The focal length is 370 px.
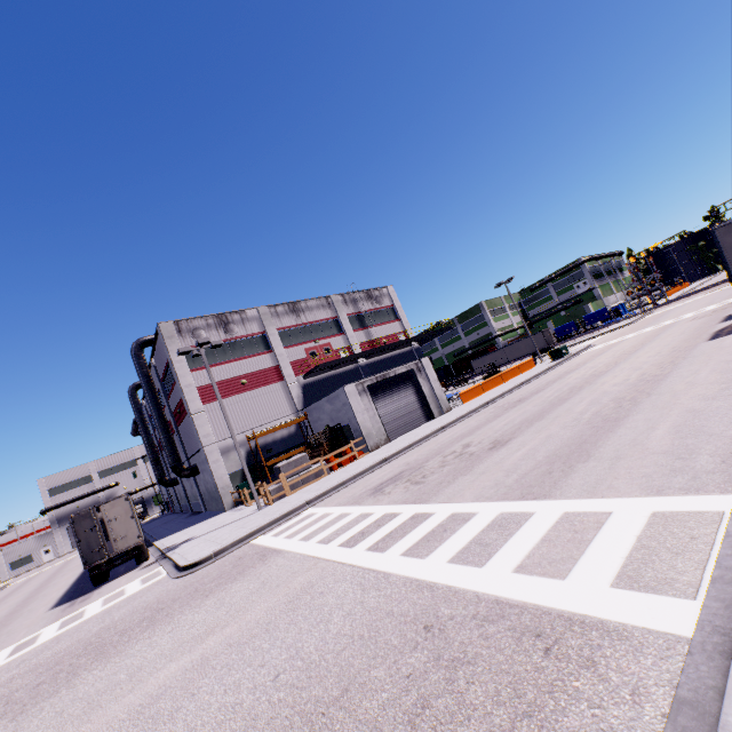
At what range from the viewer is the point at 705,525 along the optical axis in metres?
4.75

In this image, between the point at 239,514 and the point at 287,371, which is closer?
the point at 239,514

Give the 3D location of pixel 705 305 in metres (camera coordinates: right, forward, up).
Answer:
(28.52, 30.78, 5.05)

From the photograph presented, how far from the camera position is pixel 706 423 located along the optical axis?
7.79m

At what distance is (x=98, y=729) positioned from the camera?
5.97m

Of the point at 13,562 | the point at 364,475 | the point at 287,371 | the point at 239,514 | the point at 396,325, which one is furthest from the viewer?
the point at 13,562

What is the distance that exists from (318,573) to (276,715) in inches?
157

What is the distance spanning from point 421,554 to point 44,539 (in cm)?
9047

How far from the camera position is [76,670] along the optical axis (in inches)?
350

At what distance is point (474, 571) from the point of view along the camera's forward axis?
5.94m

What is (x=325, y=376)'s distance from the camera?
34.3 meters

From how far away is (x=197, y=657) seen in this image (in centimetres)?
700

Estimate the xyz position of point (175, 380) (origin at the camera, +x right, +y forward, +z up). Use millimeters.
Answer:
(-14561, 27984, -1093)

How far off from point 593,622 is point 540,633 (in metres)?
0.57

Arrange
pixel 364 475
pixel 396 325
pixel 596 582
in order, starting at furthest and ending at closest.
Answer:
pixel 396 325 > pixel 364 475 > pixel 596 582

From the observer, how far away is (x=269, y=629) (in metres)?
6.88

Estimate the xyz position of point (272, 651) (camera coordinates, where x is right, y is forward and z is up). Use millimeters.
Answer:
(-1551, 6090, -4748)

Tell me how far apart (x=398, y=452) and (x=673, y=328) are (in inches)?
826

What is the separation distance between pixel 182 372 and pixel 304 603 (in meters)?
24.2

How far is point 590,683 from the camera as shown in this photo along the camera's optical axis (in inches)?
132

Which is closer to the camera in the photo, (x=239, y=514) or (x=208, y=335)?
(x=239, y=514)

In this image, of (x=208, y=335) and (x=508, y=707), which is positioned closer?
(x=508, y=707)

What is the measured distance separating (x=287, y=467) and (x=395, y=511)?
40.4 ft
